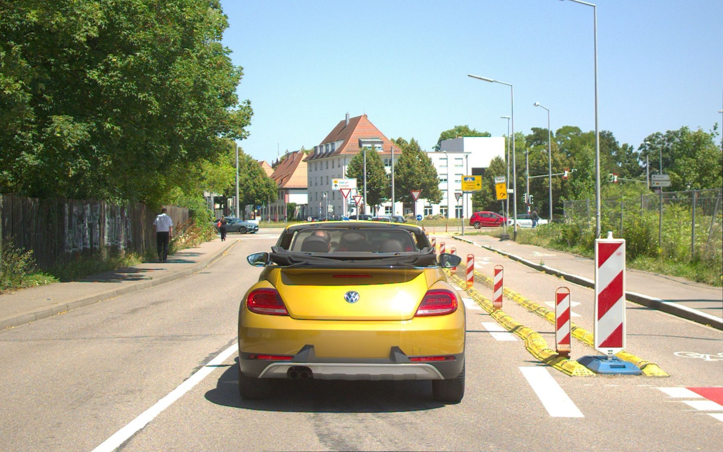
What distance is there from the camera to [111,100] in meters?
29.2

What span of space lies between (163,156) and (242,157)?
18.2 metres

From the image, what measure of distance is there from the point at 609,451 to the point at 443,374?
1297 millimetres

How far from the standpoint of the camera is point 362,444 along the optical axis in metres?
8.59

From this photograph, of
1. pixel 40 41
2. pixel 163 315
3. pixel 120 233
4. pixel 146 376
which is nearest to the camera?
pixel 146 376

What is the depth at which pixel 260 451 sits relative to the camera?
27.6ft

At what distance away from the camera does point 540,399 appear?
10829mm

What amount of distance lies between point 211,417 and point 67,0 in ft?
48.6

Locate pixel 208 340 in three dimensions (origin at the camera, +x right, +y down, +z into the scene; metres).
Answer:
(-1.86, 1.46, 15.88)

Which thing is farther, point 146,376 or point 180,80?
point 180,80

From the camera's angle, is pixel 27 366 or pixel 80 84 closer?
pixel 27 366

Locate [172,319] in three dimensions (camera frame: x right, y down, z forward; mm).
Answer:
(-2873, 1507, 19864)

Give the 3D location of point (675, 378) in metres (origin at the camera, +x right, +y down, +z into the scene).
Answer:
(2.97, 1.46, 12.11)

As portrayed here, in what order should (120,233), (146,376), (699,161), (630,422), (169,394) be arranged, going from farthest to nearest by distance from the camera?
(699,161)
(120,233)
(146,376)
(169,394)
(630,422)

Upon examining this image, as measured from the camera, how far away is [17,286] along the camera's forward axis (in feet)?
82.5

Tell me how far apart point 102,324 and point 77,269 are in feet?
37.2

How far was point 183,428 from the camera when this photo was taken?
9.17 meters

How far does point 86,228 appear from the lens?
3430 cm

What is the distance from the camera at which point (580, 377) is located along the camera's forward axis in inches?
473

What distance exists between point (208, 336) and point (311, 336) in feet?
25.0

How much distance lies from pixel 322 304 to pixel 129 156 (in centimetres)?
2076

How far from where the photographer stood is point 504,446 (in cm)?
857

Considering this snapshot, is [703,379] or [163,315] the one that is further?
[163,315]
